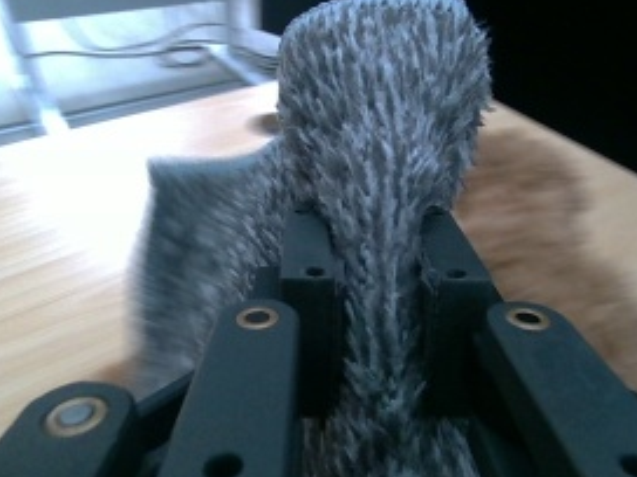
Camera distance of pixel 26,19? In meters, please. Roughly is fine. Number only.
1.60
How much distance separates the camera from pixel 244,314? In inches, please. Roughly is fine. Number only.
3
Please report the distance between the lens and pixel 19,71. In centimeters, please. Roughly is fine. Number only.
174
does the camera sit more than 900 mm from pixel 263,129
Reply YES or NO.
NO
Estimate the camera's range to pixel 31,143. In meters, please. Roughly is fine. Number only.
0.45
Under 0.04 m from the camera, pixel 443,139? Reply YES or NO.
NO
